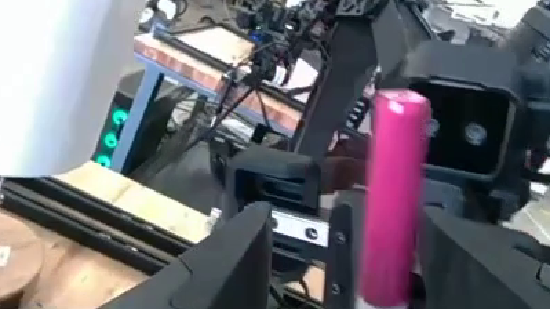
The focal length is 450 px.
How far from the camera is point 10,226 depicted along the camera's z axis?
0.501 meters

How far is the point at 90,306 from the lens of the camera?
494 mm

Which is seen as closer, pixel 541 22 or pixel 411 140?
pixel 411 140

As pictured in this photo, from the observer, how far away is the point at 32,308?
46.2 cm

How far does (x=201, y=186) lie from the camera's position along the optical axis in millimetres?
2108

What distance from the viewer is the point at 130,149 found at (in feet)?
5.460

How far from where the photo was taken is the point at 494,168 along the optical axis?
0.584 feet

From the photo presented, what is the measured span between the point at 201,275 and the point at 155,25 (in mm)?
1847

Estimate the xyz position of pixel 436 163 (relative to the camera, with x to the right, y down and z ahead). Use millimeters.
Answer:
(70, 4, 188)

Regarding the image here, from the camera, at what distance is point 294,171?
205 millimetres

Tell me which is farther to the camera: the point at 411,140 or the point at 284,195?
the point at 284,195

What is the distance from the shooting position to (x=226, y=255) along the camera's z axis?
77mm

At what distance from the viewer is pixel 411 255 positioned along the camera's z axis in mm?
101

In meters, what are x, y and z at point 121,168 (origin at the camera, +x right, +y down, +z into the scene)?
(-0.553, 0.053, 1.678)

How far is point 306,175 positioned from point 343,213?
3.4cm

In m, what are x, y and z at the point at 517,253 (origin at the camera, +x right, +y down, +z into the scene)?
(0.043, 0.018, 0.076)

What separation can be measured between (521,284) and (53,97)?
34.8 cm

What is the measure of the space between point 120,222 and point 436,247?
1.908 ft

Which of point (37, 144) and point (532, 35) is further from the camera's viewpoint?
point (37, 144)

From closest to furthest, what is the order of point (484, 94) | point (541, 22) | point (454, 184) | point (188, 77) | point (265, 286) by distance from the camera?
point (265, 286) < point (484, 94) < point (454, 184) < point (541, 22) < point (188, 77)

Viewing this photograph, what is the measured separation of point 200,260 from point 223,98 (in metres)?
1.496

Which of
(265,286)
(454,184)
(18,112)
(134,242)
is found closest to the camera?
(265,286)
